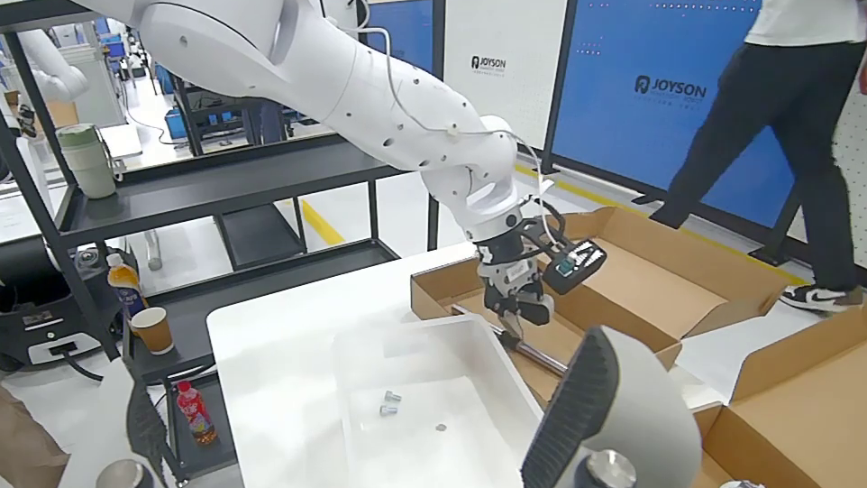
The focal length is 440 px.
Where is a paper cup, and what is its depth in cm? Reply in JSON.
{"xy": [155, 329], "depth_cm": 107.8}
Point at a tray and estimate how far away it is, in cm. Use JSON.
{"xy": [431, 469], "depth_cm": 46.6}
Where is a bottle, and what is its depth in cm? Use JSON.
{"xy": [196, 412], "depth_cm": 118.2}
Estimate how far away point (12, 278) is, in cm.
152.6
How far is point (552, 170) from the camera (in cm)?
299.2
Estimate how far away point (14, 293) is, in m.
1.57
